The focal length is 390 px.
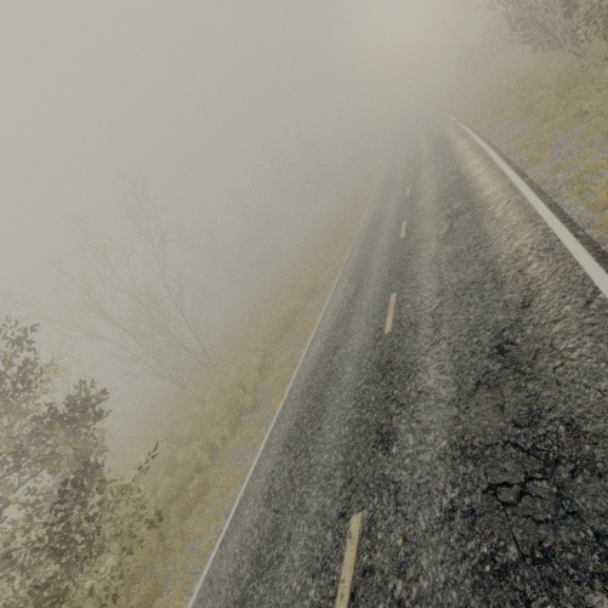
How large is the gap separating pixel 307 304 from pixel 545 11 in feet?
50.2

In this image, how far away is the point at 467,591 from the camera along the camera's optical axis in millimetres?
3437

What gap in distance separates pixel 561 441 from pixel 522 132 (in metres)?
12.7

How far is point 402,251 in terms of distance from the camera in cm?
1199

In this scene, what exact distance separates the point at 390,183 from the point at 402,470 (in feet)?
76.9

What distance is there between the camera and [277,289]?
2694 cm

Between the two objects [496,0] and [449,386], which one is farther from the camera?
[496,0]

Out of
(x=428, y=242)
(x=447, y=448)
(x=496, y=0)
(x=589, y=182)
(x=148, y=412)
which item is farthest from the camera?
(x=148, y=412)

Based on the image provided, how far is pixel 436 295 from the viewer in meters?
8.03

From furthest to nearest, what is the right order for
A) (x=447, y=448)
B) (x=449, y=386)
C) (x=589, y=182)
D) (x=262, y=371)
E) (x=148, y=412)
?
(x=148, y=412) > (x=262, y=371) > (x=589, y=182) > (x=449, y=386) > (x=447, y=448)

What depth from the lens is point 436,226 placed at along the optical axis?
1146 cm

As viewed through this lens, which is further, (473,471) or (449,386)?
(449,386)

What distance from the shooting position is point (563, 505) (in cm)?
341

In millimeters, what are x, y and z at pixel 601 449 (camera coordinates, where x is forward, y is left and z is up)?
(3526, -2609, -1267)

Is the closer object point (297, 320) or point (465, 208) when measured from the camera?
point (465, 208)

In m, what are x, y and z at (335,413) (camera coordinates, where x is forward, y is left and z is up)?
(7.47, -0.59, -2.04)

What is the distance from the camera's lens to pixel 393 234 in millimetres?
14408

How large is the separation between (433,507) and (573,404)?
1.79 meters

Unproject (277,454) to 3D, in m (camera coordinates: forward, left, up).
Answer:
(8.13, 0.55, -3.06)

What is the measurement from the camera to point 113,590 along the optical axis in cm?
876

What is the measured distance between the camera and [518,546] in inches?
134
